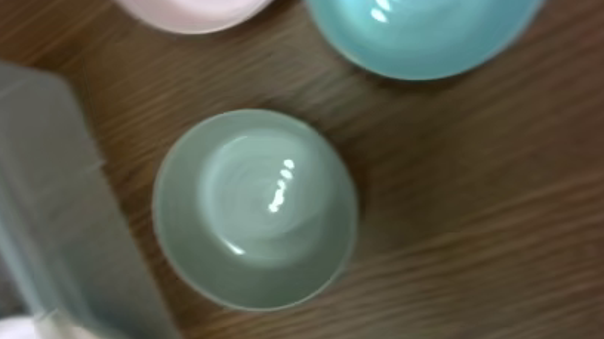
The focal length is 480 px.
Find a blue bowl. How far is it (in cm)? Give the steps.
Position in the image: (421, 9)
Edge pixels: (311, 14), (535, 14)
Size in the image = 535 - 311 = 224 px
Physical size ≈ 11.8 cm
Distance = focal length · physical size / size in the image = 480 · 11.8 / 224 = 25.3 cm
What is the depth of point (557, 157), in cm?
28.6
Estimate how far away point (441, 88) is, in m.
0.289
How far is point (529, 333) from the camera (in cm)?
31.3
